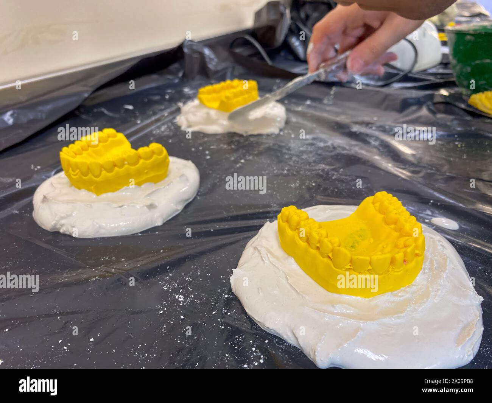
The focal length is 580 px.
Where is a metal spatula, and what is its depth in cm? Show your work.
Location: (293, 86)
Edge pixels: (229, 119), (349, 52)
Span in pixels = √((349 - 229)² + (119 - 52)²) = 137 px
Actual span ≈ 9.8 cm
Depth = focal length × actual span / span in pixels = 580 × 9.8 / 137 = 41.5 cm
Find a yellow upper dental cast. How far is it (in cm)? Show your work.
Location: (357, 246)
Edge pixels: (280, 241), (423, 249)
Span in pixels = √((423 - 280)² + (249 - 241)²) = 143 px
Actual span ≈ 6.6 cm
Depth = focal length × actual span / span in pixels = 580 × 6.6 / 143 = 26.8 cm
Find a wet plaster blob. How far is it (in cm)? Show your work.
Location: (362, 321)
Edge pixels: (231, 283), (482, 329)
Span in pixels = √((482 - 231)² + (329 - 283)²) = 255 px
Actual span ≈ 11.3 cm
Depth = focal length × actual span / span in pixels = 580 × 11.3 / 255 = 25.7 cm
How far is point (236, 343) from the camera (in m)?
0.253
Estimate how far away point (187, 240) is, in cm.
30.7
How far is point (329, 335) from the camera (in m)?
0.248
